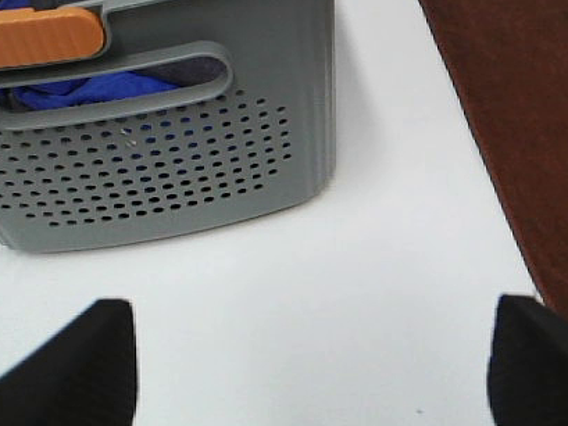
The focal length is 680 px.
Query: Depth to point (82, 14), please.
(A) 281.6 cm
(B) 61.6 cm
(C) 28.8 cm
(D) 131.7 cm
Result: (C) 28.8 cm
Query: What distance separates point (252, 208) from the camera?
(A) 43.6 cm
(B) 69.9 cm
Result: (A) 43.6 cm
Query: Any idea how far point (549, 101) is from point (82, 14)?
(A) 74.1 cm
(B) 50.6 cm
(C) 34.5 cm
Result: (C) 34.5 cm
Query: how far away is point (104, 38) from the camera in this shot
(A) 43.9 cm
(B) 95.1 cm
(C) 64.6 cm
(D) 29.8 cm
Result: (D) 29.8 cm
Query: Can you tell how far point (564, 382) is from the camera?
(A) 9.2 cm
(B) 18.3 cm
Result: (A) 9.2 cm
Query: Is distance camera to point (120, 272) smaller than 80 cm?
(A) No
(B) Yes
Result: (B) Yes
